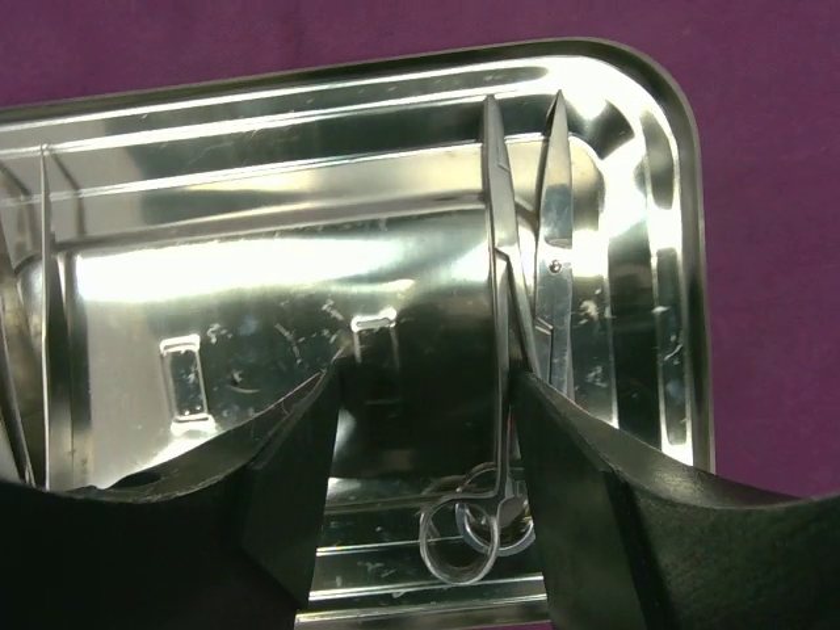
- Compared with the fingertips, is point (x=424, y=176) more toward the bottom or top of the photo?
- Top.
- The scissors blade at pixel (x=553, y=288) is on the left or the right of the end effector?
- Right.
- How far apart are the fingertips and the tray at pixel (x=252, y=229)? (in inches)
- 3in.
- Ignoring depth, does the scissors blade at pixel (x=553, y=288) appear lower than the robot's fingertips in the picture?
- No.
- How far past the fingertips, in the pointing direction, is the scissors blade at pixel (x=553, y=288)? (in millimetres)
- 19mm.
